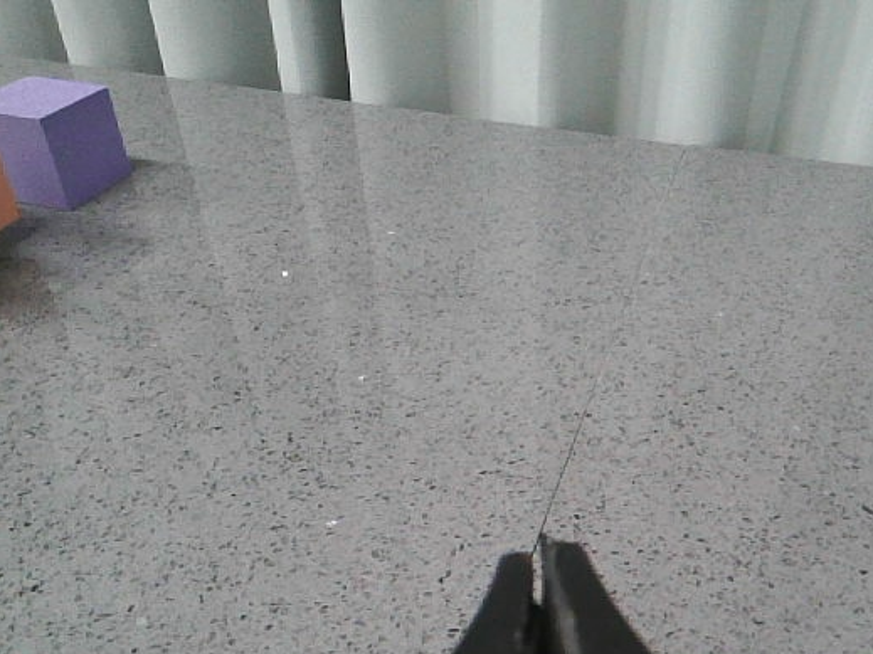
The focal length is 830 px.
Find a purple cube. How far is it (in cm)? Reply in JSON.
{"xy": [59, 143], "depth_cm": 50.5}
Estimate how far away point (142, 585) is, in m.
0.299
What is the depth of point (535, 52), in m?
0.621
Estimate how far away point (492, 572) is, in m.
0.306
